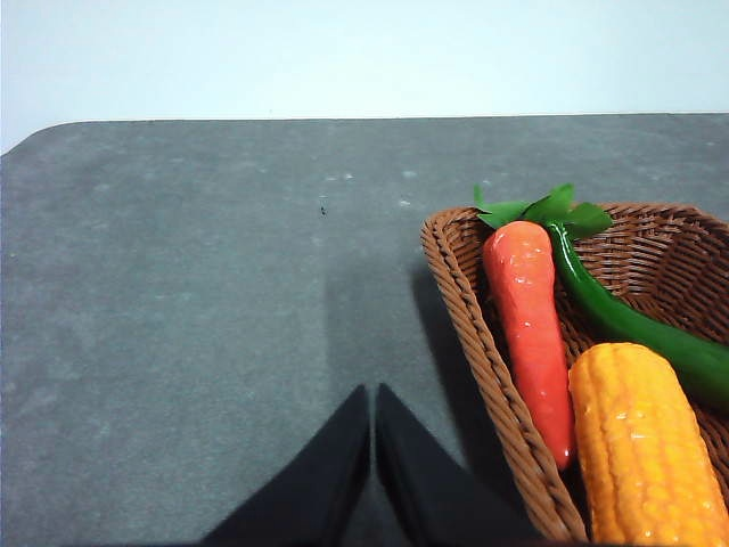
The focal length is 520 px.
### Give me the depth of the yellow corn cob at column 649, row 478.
About 179 millimeters.

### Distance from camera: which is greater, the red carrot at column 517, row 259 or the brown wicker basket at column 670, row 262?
The brown wicker basket.

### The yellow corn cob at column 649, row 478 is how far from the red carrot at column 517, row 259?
About 139 millimeters.

